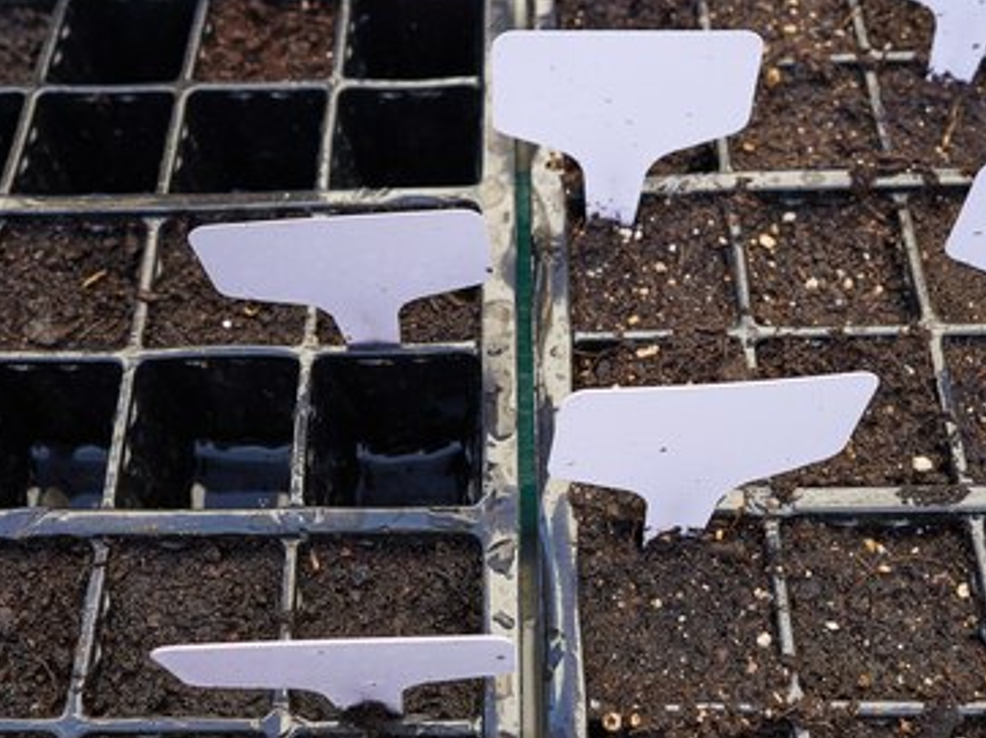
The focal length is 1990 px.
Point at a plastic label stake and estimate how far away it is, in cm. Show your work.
Position in the image: (341, 665)
Endpoints: (151, 657), (516, 663)
Span in the image = √((516 − 151)² + (663 − 657)²) = 365 px
Real span ≈ 6.0 cm
Depth = focal length × real span / span in the image = 1990 × 6.0 / 365 = 32.7 cm
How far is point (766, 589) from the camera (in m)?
0.368
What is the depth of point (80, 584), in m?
0.376
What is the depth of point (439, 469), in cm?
42.2
